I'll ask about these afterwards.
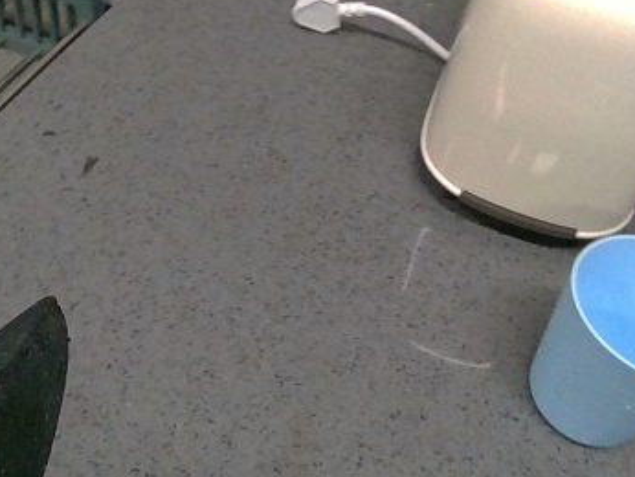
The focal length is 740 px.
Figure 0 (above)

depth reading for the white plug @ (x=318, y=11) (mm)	561
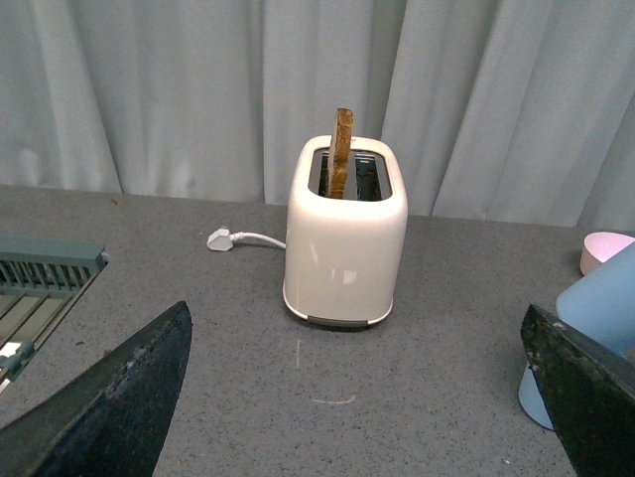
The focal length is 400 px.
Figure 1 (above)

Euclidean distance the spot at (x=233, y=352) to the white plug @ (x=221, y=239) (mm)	207
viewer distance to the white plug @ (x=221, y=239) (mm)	599
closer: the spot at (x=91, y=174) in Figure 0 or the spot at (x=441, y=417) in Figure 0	spot at (x=441, y=417) in Figure 0
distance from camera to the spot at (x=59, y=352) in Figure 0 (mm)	99
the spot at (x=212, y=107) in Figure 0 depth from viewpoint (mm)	496
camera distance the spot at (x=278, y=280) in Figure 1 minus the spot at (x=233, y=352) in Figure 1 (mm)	108
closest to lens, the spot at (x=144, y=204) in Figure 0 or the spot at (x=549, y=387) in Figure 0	spot at (x=549, y=387) in Figure 0
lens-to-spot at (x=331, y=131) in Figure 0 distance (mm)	494
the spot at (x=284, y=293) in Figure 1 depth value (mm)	494
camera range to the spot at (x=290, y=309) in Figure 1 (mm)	479
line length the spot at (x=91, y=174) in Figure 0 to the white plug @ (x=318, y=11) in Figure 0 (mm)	230
